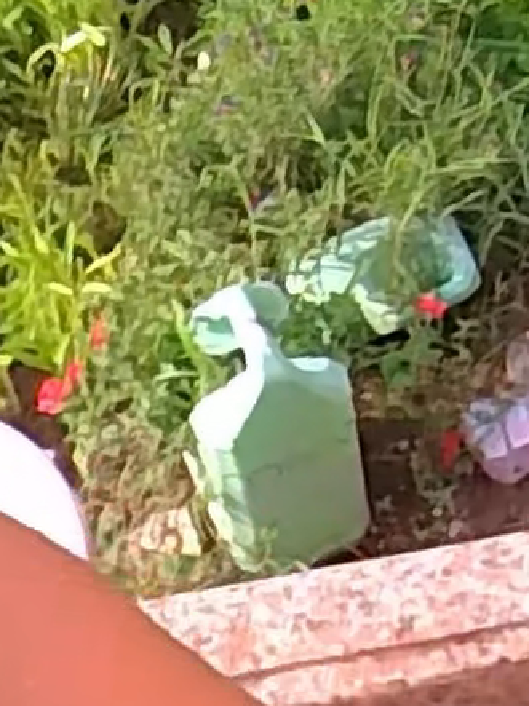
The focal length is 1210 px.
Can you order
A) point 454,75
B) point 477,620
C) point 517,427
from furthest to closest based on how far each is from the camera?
1. point 454,75
2. point 517,427
3. point 477,620

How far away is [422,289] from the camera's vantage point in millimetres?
1492

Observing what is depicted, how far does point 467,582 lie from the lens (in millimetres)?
441

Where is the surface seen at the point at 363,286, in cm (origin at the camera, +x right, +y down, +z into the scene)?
(11.6, -7.8, 142.2)

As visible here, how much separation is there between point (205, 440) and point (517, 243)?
0.503m

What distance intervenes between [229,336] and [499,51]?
66.2 centimetres

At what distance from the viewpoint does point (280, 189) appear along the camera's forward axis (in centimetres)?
149.6

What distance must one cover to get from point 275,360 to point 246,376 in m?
0.039

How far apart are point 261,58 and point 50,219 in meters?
0.366

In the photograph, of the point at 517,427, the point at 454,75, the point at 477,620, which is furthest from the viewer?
the point at 454,75

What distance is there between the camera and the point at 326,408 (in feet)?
4.051

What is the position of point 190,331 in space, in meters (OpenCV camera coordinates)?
(-0.075, -0.023, 1.278)

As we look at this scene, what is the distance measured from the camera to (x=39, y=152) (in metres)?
1.776

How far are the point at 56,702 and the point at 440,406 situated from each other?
123.4 centimetres

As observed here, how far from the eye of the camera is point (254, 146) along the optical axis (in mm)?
1501

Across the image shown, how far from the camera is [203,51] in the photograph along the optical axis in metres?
1.664

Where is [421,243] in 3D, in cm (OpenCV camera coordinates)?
(19.0, -13.3, 146.0)

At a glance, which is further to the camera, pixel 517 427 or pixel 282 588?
pixel 517 427

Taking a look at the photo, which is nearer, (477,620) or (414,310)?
(477,620)

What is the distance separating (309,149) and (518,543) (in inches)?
42.42

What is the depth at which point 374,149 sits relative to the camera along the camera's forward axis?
4.839ft

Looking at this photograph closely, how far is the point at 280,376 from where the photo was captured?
1182 mm
